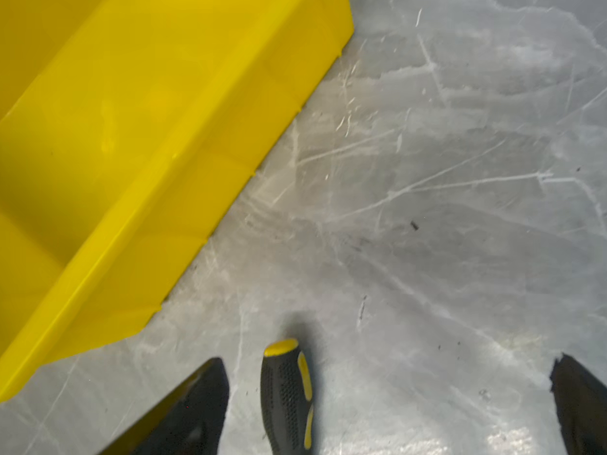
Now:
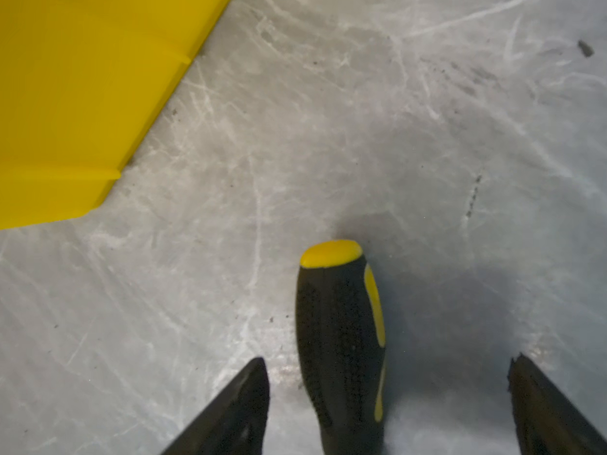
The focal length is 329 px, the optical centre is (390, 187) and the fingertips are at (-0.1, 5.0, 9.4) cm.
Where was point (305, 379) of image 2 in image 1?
[265, 428]
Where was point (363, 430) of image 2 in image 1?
[297, 451]
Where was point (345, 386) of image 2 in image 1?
[286, 423]
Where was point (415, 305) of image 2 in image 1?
[332, 376]
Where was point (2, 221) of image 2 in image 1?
[86, 346]
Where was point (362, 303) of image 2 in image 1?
[295, 374]
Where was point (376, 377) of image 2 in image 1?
[305, 419]
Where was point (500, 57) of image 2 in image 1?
[373, 231]
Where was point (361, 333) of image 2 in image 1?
[295, 391]
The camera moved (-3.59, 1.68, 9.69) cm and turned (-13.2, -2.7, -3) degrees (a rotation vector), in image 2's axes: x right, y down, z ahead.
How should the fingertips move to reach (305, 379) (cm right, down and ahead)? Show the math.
In image 1: (265, 428)
Lens distortion: small, but non-square pixels can throw off triangulation
Depth by eye: about 9.6 cm
Right of the camera: about -2.5 cm
Down from the camera: about 5.2 cm
Offset = (right, down, depth) - fingertips = (-2.5, 5.2, 9.6) - (-0.1, 5.0, 9.4) = (-2.4, 0.2, 0.2) cm
Would closing now pinch that exact spot? maybe
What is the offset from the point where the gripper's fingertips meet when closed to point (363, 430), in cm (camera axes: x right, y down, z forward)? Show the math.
In image 1: (297, 451)
Lens distortion: small, but non-square pixels can throw off triangulation
Depth by eye: about 9.5 cm
Right of the camera: about -0.8 cm
Down from the camera: about 6.6 cm
Offset = (right, down, depth) - fingertips = (-0.8, 6.6, 9.5) - (-0.1, 5.0, 9.4) = (-0.7, 1.6, 0.1) cm
Would closing now pinch that exact spot? maybe
